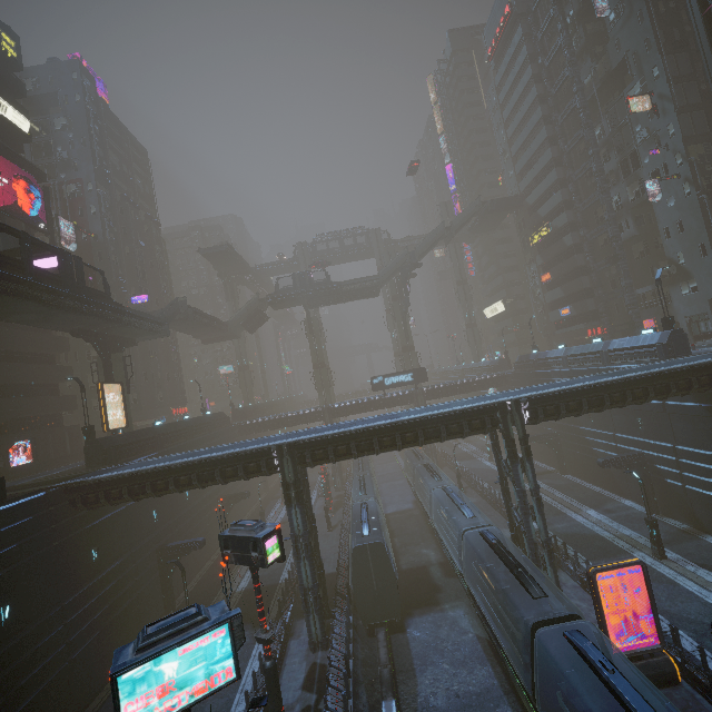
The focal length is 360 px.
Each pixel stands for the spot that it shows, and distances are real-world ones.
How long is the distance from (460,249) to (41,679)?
252ft

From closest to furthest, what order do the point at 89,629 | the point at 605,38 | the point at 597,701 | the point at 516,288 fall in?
the point at 597,701, the point at 89,629, the point at 605,38, the point at 516,288

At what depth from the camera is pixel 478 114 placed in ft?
246

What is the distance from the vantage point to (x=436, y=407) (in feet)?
73.9

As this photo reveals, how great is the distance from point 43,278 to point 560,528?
1626 inches

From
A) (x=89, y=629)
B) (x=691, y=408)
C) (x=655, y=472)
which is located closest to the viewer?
(x=89, y=629)

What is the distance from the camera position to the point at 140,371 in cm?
4850

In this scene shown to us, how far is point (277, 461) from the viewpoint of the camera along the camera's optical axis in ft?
69.8

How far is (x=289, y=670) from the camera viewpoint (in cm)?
1930

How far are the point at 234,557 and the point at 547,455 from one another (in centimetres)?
4144

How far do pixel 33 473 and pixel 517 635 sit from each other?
37053 millimetres

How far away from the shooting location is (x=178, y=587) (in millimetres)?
29812

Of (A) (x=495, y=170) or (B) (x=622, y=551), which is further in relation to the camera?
(A) (x=495, y=170)

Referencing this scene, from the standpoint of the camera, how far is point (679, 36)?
3428cm

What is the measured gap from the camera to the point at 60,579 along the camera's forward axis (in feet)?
63.4

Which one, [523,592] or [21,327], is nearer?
[523,592]

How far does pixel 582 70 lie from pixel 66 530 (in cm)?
6694

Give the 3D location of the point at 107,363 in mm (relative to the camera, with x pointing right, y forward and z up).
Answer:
(-22121, 31672, -643)

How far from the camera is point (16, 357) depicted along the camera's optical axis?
1262 inches

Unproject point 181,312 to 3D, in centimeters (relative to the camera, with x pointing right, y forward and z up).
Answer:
(-2111, 4316, 533)

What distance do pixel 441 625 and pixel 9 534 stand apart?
23.8m

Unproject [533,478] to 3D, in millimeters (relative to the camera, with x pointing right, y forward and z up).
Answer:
(10467, 21000, -7252)
